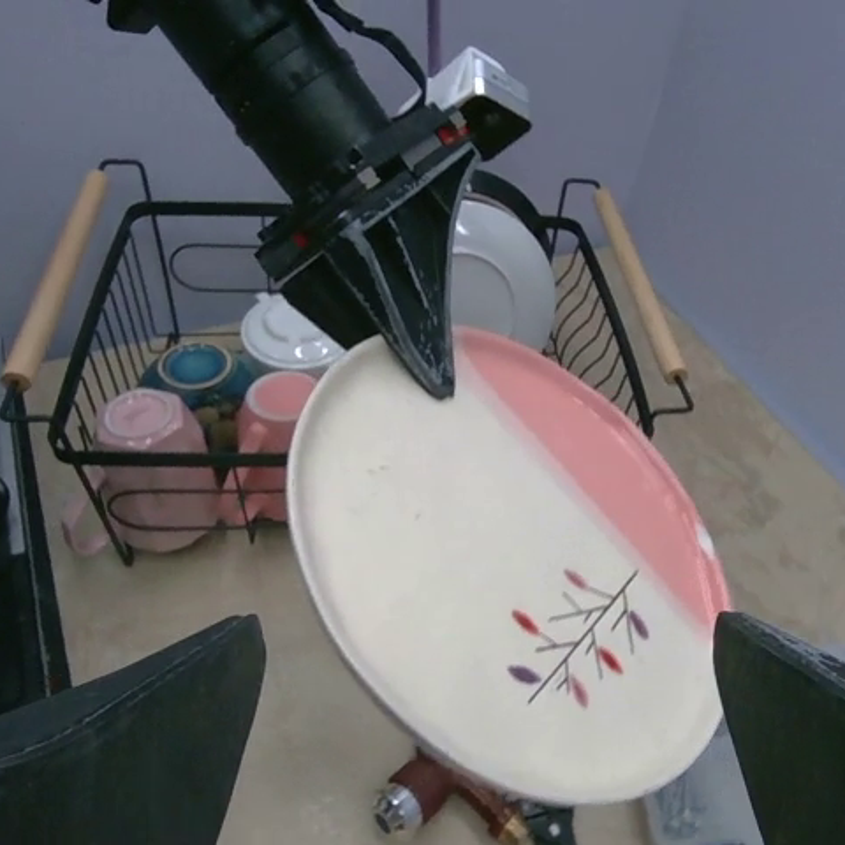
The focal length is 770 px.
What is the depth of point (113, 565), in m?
0.616
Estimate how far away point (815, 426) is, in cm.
80.7
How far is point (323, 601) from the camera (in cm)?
25.3
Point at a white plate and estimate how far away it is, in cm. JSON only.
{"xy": [502, 280], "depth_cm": 71.6}
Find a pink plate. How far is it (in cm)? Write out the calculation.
Pixel: (513, 571)
Opposite edges: (322, 380), (697, 754)
Size in pixels = √((697 - 322)² + (754 - 380)²) = 530 px
Real size ≈ 20.0 cm
Distance = focal length × real size / size in pixels = 770 × 20.0 / 530 = 29.1 cm
